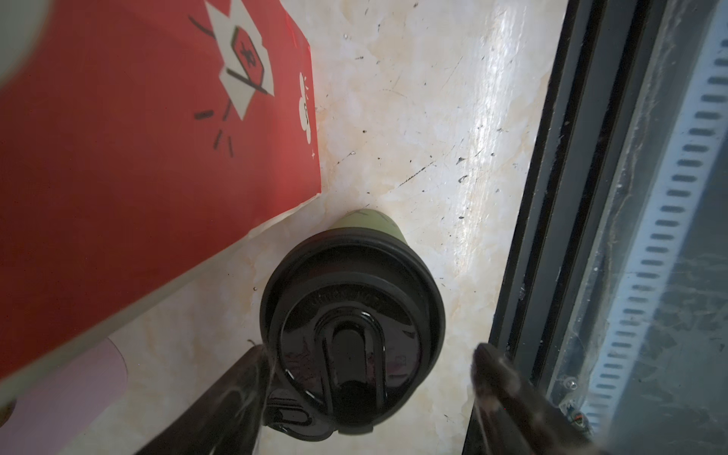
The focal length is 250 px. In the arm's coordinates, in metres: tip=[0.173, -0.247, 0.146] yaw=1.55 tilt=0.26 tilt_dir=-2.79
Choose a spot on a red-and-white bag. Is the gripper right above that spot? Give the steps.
Red-and-white bag: pixel (118, 157)
Going straight down, the gripper lands at: (368, 343)
Gap right in the image ≈ -0.040 m
Gap up in the image ≈ 0.070 m
Image right, in the arm's axes = (cos(yaw), sin(yaw)) = (cos(1.55), sin(1.55)) = (0.021, 1.000)
Image up, in the arm's axes = (-sin(yaw), cos(yaw)) = (-1.000, 0.021)
Move = gap right × image right + gap up × image up = -0.040 × (0.021, 1.000) + 0.070 × (-1.000, 0.021) = (-0.071, -0.039) m
Goal = tip + move = (0.173, -0.247) + (-0.071, -0.039) = (0.102, -0.286) m
Length of the move = √((-0.071)² + (-0.039)²) = 0.081 m
Lined up (within 0.02 m)? 0.081 ≥ 0.02, so no
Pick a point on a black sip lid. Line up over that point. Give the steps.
Black sip lid: pixel (351, 315)
Going straight down, the gripper lands at: (368, 343)
Gap right in the image ≈ -0.006 m
Gap up in the image ≈ 0.013 m
Image right, in the arm's axes = (cos(yaw), sin(yaw)) = (cos(1.55), sin(1.55)) = (0.021, 1.000)
Image up, in the arm's axes = (-sin(yaw), cos(yaw)) = (-1.000, 0.021)
Move = gap right × image right + gap up × image up = -0.006 × (0.021, 1.000) + 0.013 × (-1.000, 0.021) = (-0.013, -0.006) m
Goal = tip + move = (0.173, -0.247) + (-0.013, -0.006) = (0.160, -0.253) m
Length of the move = √((-0.013)² + (-0.006)²) = 0.014 m
Lined up before the move (within 0.02 m)? 0.014 < 0.02, so yes
